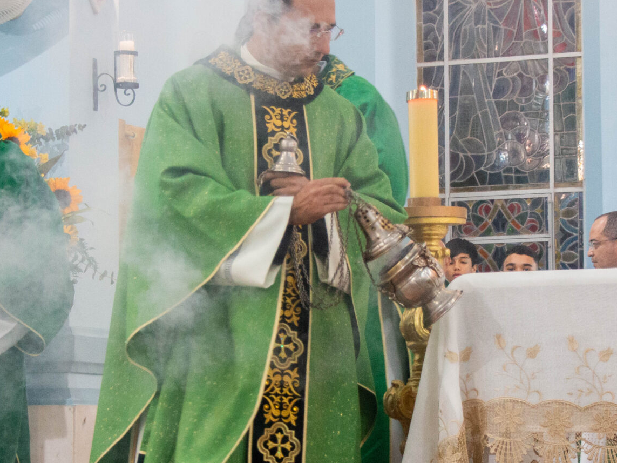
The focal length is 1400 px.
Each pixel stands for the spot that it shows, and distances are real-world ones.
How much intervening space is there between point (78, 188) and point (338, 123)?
6.23 feet

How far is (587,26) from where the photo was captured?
976 centimetres

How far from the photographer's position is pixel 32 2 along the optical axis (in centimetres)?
609

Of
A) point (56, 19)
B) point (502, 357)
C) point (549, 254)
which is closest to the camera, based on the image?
point (502, 357)

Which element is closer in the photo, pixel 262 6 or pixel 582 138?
pixel 262 6

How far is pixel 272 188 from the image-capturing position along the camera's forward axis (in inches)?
136

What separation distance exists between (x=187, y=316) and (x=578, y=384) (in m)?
0.95

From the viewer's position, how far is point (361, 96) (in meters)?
4.22

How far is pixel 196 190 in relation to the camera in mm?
3351

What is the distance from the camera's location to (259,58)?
3.65 meters

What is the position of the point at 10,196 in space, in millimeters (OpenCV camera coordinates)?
(-704, -83, 3316)

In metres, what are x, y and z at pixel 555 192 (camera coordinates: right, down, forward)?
(1.72, -0.27, 9.76)

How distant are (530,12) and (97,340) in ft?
17.2

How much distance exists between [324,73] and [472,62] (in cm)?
628

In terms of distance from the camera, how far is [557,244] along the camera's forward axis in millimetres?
9668

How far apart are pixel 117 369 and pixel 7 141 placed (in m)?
0.61

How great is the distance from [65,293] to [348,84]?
4.30 ft

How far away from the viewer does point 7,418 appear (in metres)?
3.23

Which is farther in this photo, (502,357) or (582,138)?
(582,138)

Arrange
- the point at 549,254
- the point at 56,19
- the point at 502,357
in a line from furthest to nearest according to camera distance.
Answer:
the point at 549,254, the point at 56,19, the point at 502,357

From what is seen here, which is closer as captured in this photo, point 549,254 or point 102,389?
point 102,389

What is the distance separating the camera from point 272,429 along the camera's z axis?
3.33m

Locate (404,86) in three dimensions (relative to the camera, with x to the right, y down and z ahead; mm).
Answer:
(685, -1039, 10110)
